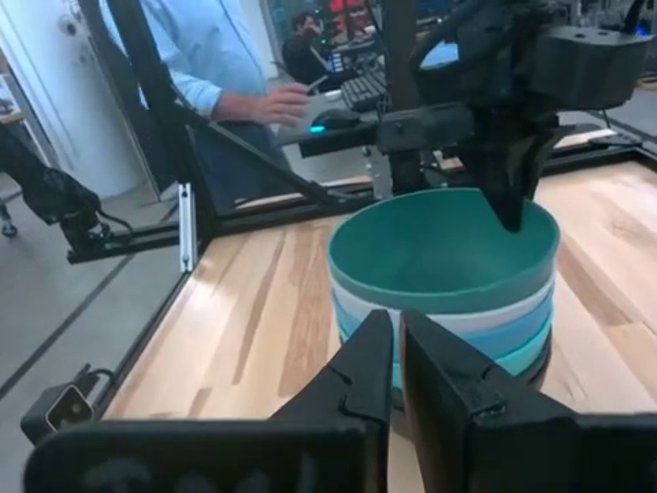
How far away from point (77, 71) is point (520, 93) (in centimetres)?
429.1

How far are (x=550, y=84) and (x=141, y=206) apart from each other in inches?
148.24

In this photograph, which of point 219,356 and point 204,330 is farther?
point 204,330

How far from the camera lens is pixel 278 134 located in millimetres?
1090

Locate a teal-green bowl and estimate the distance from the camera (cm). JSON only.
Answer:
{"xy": [446, 254], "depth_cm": 37.5}

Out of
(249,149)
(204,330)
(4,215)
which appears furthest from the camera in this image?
(4,215)

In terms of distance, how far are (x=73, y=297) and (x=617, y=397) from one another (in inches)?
116.12

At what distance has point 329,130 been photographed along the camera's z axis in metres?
1.05

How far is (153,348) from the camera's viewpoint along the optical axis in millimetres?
542

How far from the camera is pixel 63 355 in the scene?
7.106 feet

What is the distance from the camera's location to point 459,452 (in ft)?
0.21

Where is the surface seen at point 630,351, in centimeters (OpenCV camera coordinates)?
(26.2, 9.1, 36.9)

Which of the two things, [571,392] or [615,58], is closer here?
[615,58]

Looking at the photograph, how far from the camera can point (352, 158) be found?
1.12 meters

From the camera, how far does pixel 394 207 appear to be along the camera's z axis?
359 mm

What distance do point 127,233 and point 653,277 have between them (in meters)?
0.83

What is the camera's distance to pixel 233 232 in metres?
0.80

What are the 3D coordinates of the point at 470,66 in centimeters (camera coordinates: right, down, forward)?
(9.4, -12.0, 29.0)
